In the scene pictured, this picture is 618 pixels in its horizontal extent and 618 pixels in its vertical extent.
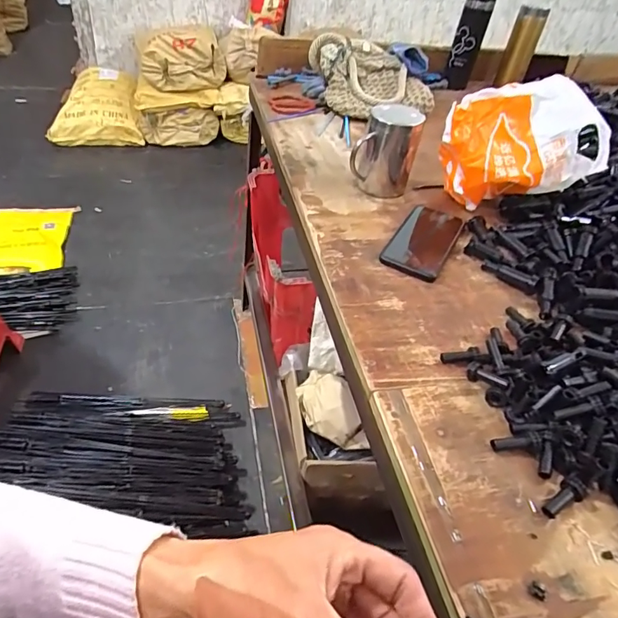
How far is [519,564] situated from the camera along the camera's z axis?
1.192ft

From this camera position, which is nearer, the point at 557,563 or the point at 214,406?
the point at 557,563

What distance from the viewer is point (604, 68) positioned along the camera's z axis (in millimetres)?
1206

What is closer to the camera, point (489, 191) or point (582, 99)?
point (582, 99)

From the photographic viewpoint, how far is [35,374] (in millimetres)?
1194

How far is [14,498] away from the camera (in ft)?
0.96

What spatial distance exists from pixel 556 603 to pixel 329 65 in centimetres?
89.3

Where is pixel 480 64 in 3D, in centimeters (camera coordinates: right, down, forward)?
(41.3, -59.2, 112.0)

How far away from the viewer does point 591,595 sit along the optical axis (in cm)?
35.6

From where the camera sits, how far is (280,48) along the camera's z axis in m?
1.01

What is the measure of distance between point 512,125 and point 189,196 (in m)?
1.61

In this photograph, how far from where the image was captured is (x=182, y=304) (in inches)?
58.23

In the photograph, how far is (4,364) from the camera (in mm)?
1216

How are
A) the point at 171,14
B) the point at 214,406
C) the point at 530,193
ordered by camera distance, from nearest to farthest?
1. the point at 530,193
2. the point at 214,406
3. the point at 171,14

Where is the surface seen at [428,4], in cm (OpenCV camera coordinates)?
(58.4, -149.6, 222.6)

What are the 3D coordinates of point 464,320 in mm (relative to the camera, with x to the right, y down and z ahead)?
(172, 12, 539)

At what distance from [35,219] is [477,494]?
1767 millimetres

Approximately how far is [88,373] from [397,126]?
104.6 cm

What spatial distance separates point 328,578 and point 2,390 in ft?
3.98

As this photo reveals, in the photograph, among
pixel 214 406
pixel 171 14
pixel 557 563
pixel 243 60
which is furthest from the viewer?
pixel 171 14

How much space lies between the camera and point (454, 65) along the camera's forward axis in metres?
1.06

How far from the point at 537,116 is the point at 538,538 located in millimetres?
516

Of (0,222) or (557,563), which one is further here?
(0,222)
